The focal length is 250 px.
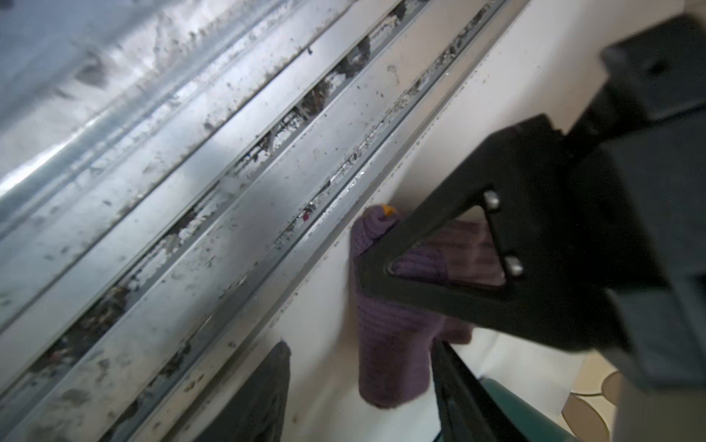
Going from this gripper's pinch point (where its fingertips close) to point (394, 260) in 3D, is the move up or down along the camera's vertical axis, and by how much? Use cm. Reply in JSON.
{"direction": "up", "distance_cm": 3.2}

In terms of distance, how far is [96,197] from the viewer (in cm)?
6.9

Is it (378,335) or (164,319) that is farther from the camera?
(378,335)

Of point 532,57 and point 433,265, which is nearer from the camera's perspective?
point 433,265

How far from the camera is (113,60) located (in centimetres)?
6.5

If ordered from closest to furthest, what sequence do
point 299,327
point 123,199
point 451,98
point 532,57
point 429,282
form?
1. point 123,199
2. point 429,282
3. point 299,327
4. point 451,98
5. point 532,57

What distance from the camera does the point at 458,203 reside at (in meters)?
0.090

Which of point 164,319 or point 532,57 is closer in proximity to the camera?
point 164,319

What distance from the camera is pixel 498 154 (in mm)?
79

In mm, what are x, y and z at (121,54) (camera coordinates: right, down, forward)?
(-64, -40, 65)

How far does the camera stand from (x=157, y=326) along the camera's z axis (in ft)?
0.279

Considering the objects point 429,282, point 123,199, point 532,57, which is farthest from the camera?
point 532,57

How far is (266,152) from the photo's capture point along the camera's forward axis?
9.3cm

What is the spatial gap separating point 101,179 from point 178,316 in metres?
0.048

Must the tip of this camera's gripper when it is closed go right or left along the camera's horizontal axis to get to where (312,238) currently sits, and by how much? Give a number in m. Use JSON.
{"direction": "left", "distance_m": 0.021}

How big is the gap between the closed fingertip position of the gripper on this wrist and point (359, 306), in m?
0.022

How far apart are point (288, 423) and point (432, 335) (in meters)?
0.086

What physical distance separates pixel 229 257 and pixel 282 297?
3.0cm

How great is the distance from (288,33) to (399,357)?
12.9cm

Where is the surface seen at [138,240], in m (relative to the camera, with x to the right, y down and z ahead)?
(-0.069, 0.007, 0.077)

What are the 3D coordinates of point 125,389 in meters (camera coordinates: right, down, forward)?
(-0.080, 0.055, 0.084)

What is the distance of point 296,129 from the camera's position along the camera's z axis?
0.318 feet

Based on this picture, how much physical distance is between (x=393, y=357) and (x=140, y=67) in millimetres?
130

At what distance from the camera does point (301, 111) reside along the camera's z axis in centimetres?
9.7

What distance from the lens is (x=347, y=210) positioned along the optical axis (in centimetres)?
11.7

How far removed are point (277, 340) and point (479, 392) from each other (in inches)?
3.32

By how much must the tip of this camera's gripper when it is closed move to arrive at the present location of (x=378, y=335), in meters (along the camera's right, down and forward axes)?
(0.009, 0.000, 0.017)
